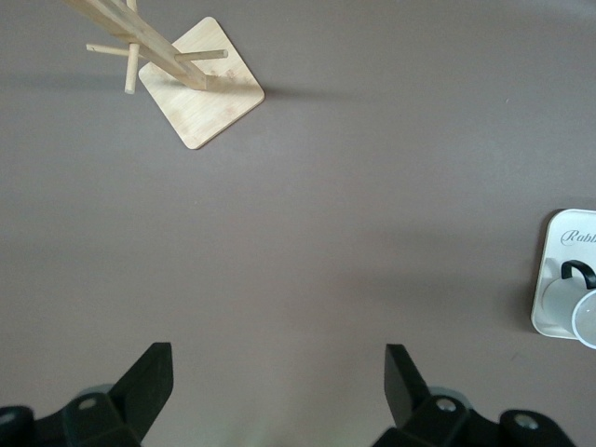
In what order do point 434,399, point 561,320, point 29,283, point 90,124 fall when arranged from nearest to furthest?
point 434,399 < point 561,320 < point 90,124 < point 29,283

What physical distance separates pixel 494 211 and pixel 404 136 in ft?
0.65

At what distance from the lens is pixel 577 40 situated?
0.56 m

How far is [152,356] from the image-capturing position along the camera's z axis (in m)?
0.14

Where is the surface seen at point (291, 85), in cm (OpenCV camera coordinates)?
(-1.5, -23.7, 60.0)

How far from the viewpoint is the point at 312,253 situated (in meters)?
0.63

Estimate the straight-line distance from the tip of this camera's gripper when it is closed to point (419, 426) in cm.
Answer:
8.1

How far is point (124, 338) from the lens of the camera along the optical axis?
2.227ft

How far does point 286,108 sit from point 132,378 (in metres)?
0.55

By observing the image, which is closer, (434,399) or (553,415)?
(434,399)

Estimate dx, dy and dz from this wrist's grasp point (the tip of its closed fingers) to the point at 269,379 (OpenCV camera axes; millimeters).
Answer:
(-48, 221, 506)

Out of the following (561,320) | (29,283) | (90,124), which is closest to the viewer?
(561,320)

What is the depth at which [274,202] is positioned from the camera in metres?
0.63

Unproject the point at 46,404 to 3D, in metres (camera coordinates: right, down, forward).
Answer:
(-0.504, 0.351, 0.708)

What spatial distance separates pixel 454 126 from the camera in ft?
1.94

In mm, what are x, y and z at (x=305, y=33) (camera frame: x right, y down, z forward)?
(8, -317, 587)

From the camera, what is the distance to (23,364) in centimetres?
70.0

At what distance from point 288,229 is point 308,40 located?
315 mm

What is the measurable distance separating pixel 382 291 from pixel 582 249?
34.0cm

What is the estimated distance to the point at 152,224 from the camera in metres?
0.65

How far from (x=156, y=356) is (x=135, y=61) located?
35.8 centimetres

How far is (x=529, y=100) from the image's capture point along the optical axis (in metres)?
0.58

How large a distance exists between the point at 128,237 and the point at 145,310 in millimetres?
140

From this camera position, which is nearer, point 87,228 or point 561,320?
point 561,320

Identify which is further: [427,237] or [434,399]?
[427,237]

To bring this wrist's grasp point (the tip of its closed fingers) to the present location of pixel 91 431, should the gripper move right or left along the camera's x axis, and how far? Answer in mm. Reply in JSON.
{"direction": "left", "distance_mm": 45}

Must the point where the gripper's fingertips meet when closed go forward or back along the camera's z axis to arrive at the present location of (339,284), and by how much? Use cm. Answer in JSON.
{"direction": "forward", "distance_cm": 47.4}
